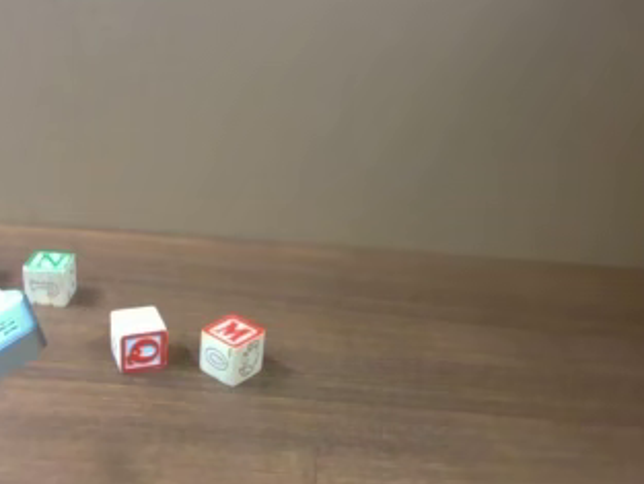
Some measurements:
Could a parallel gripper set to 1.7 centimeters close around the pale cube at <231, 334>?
nope
